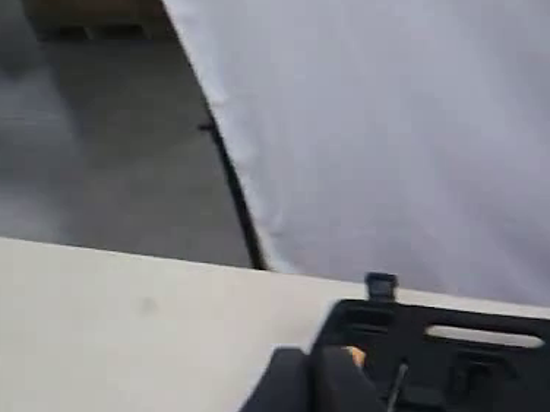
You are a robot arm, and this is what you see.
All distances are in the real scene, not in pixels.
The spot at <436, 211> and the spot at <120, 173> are 182.7 cm apart.
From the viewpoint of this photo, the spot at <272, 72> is 112.2 cm away.
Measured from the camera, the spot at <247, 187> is 128.0 cm away.
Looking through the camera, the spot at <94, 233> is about 241.3 cm away.
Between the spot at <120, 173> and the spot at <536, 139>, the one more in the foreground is the spot at <536, 139>.
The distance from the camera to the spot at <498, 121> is 100.9 cm.
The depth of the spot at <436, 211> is 113.1 cm.
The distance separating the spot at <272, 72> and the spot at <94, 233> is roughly 145.3 cm.
